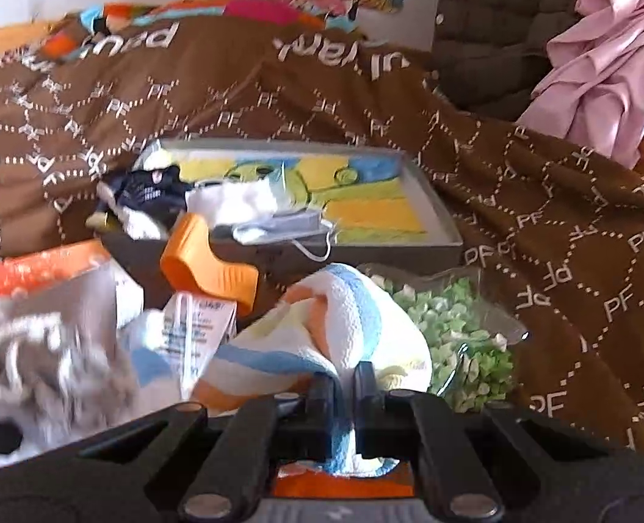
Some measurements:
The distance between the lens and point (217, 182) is 55.9 cm.
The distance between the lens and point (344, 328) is 14.5 cm.
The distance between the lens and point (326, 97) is 68.2 cm.
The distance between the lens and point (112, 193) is 40.7 cm.
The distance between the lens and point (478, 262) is 42.2 cm.
